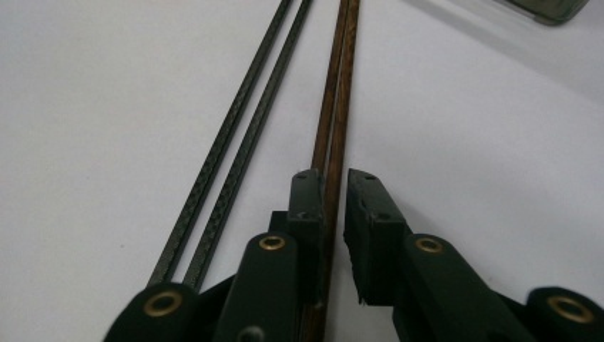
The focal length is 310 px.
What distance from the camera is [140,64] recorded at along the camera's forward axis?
158 millimetres

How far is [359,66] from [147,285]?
0.13 m

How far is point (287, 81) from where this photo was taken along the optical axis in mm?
149

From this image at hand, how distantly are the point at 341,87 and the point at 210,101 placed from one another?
0.204 feet

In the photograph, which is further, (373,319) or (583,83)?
(583,83)

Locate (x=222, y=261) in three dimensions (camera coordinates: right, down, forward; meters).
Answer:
(-0.030, 0.035, 0.118)

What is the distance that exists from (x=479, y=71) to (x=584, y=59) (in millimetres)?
49

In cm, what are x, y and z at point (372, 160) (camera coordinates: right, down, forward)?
(3.0, -0.4, 13.1)

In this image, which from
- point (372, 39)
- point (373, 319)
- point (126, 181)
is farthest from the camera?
point (372, 39)

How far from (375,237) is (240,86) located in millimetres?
106

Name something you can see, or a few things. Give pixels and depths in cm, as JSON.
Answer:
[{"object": "black chopsticks", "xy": [225, 136], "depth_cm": 13.7}]

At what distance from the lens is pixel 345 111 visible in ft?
0.46

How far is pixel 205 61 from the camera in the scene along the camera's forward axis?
156 mm

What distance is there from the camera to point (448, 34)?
0.506ft

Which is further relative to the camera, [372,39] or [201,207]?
[372,39]

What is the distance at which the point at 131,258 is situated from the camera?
0.12 metres

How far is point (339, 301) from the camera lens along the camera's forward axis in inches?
4.35

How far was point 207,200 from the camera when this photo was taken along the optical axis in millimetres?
129
